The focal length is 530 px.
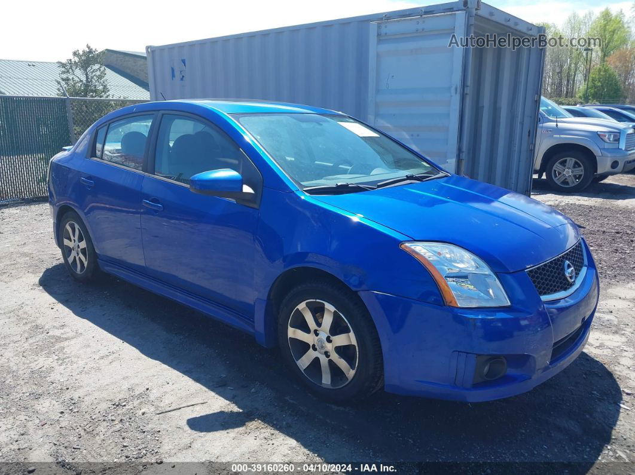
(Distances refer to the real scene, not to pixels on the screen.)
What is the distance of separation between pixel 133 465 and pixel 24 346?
5.83ft

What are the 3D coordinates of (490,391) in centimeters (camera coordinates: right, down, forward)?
(82, 73, 255)

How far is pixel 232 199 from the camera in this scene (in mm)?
3305

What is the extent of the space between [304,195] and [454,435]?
1522 millimetres

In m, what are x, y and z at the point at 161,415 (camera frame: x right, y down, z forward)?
(-0.86, 0.99, 2.95)

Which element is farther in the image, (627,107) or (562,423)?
(627,107)

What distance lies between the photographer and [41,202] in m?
9.52

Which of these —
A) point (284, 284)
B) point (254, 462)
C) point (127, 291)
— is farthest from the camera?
point (127, 291)

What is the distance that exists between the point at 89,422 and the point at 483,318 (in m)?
2.15

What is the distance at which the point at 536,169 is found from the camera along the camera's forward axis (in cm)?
1123

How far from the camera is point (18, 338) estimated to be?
155 inches

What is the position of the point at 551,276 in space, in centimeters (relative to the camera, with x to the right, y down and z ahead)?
(122, 21, 278)

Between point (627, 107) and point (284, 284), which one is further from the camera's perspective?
point (627, 107)

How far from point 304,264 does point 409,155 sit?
5.66ft

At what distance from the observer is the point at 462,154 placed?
6.20 metres

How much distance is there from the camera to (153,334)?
4.00m

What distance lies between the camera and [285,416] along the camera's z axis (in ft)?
9.61

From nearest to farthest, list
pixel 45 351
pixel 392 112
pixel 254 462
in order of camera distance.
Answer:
pixel 254 462, pixel 45 351, pixel 392 112

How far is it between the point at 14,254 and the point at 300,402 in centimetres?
472

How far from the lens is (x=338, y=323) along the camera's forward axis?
287 centimetres

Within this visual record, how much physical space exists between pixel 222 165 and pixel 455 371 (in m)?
1.99

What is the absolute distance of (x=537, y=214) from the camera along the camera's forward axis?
3264mm

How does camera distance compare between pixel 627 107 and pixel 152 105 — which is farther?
pixel 627 107
